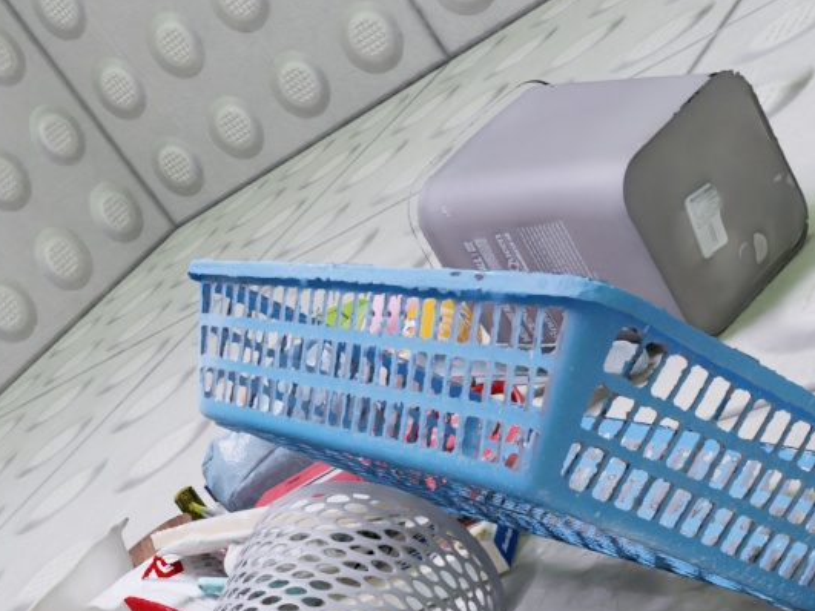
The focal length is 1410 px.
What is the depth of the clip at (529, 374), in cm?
109.6
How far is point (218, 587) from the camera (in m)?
1.035
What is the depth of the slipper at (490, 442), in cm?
104.6
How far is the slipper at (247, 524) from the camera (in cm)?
104.3
